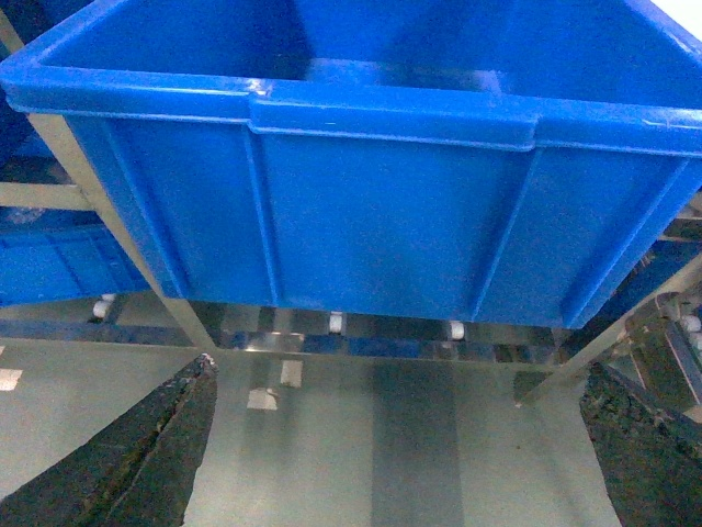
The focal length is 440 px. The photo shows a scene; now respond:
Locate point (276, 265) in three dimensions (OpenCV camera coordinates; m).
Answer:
(-0.052, -0.006, 0.277)

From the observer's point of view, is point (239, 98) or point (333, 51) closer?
point (239, 98)

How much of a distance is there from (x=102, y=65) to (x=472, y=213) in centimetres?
21.9

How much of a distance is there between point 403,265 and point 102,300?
2.474 ft

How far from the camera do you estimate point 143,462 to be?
0.070m

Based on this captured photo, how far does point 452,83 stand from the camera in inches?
23.83

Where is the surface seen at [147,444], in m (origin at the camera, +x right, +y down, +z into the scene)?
(-0.035, 0.028, 0.072)

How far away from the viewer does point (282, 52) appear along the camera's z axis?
2.026 ft

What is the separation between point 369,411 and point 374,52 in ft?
2.316

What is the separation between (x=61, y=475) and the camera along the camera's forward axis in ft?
0.215

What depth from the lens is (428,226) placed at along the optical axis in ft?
0.798

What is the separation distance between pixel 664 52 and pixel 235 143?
265 mm

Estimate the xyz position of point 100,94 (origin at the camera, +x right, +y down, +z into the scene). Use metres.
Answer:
(-0.113, -0.079, 0.191)

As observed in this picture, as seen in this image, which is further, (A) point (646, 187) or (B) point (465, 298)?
(B) point (465, 298)

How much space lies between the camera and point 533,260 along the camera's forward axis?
0.850ft

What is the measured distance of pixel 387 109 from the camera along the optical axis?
0.181 meters

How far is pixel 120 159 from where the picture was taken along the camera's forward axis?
21.8 centimetres

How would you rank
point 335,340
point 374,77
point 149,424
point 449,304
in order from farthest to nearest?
1. point 335,340
2. point 374,77
3. point 449,304
4. point 149,424

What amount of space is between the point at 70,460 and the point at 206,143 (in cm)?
17.3

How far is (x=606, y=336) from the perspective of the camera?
70.3 centimetres

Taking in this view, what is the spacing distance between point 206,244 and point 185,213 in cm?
2.6

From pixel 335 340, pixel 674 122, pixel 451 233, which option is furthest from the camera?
pixel 335 340

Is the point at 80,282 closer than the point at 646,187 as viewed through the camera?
No
